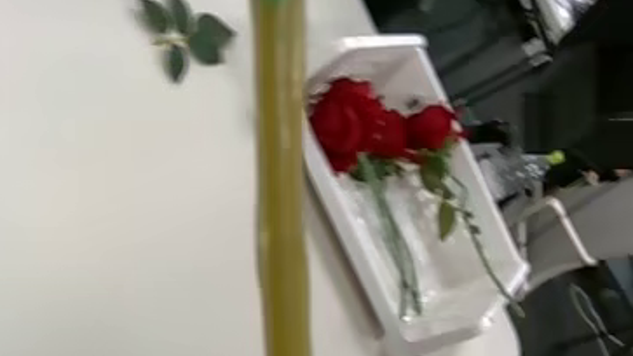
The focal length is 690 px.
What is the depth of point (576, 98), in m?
0.252
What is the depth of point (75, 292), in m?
0.522
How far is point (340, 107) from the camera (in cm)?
79.4
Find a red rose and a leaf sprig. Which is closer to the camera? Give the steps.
Red rose: at (435, 126), depth ≈ 89.7 cm
Leaf sprig: at (173, 25), depth ≈ 72.4 cm
Comparison: 72.4 < 89.7
Closer to the camera: leaf sprig
